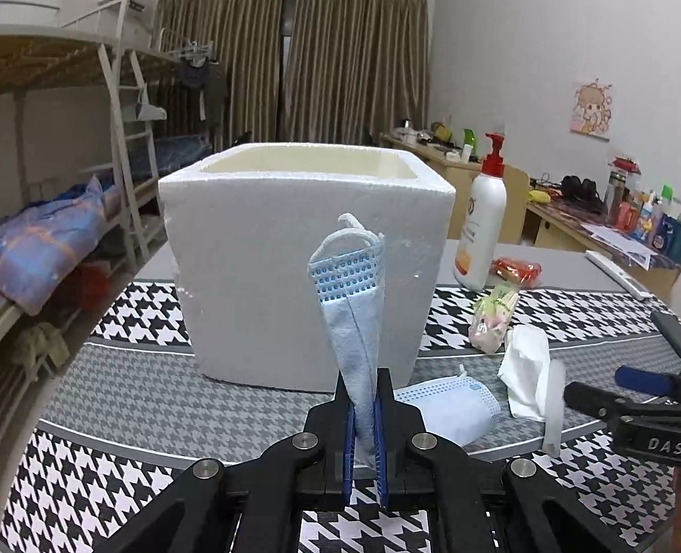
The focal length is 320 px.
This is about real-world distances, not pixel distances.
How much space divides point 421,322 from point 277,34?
3.949 m

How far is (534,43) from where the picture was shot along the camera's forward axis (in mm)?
1398

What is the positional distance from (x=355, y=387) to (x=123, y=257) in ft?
7.519

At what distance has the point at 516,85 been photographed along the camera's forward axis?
1.707m

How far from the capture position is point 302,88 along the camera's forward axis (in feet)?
10.533

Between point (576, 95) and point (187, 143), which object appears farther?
point (187, 143)

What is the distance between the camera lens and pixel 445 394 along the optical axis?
154 millimetres

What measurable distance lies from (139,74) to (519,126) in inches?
97.44

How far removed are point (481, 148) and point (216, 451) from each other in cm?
270.4

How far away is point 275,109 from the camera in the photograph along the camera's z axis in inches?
130.45

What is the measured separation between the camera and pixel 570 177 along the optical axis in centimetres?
113.1

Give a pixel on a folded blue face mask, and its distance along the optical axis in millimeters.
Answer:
(352,307), 86 millimeters

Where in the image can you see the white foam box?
(302, 265)

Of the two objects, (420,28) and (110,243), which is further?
(420,28)

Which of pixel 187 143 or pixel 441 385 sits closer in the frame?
pixel 441 385

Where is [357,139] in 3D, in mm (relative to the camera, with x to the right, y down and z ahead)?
(178, -1627, 3572)

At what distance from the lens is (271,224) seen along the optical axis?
0.172m

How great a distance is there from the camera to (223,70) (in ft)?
9.717

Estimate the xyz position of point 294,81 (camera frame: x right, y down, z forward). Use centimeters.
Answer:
(-56.1, -222.9, 315.6)
